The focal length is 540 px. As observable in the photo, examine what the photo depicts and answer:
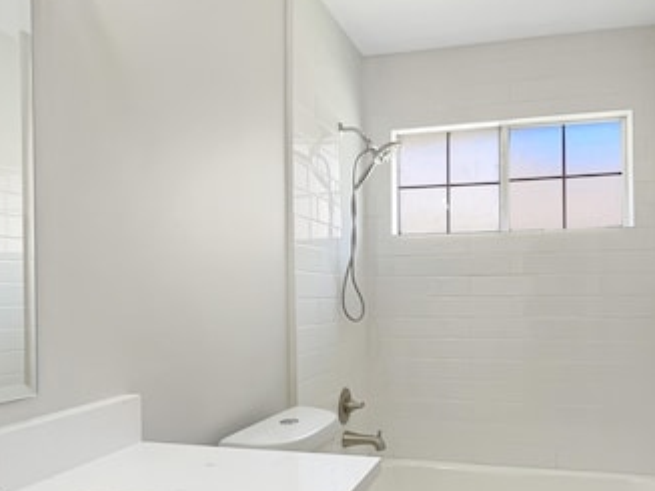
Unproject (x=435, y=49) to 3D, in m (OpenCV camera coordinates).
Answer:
(0.57, -0.99, 2.77)

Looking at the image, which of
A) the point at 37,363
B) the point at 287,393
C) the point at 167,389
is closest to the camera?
the point at 37,363

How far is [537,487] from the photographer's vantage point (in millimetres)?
2297

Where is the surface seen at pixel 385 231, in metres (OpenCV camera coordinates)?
(0.32, -0.06, 2.81)

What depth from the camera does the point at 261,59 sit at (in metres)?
1.94

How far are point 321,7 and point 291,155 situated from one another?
2.56ft

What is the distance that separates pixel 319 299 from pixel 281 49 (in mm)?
966

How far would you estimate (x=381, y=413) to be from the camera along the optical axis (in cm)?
273

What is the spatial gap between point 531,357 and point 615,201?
0.87m

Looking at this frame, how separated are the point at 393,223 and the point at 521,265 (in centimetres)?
70

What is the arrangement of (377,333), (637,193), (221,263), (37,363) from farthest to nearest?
(377,333)
(637,193)
(221,263)
(37,363)

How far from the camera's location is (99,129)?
1.24 m

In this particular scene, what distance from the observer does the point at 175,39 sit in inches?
59.4

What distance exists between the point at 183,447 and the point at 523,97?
224 cm

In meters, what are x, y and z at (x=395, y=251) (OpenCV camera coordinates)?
(0.37, 0.04, 2.78)

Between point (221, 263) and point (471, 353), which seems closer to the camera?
point (221, 263)

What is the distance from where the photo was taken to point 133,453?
3.74ft

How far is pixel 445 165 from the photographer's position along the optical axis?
284 cm

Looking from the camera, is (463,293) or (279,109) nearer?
(279,109)

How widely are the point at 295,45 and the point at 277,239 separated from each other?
754 millimetres

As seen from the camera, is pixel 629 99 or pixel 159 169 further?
pixel 629 99

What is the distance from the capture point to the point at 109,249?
124cm

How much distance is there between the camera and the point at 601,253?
7.77ft
